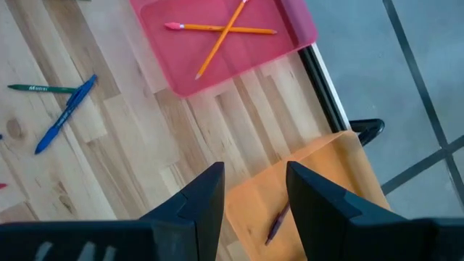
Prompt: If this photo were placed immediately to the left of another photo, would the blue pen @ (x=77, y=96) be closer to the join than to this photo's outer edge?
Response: no

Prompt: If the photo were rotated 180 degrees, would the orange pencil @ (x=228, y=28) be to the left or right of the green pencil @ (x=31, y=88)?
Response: left

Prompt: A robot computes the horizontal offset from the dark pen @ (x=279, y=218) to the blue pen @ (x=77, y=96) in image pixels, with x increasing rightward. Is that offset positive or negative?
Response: negative

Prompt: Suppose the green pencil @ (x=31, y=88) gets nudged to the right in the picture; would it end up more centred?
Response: yes

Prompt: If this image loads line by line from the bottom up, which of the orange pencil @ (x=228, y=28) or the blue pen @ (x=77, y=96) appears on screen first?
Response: the blue pen

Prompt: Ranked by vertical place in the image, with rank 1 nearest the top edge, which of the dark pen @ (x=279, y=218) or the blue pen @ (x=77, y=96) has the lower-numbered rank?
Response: the blue pen

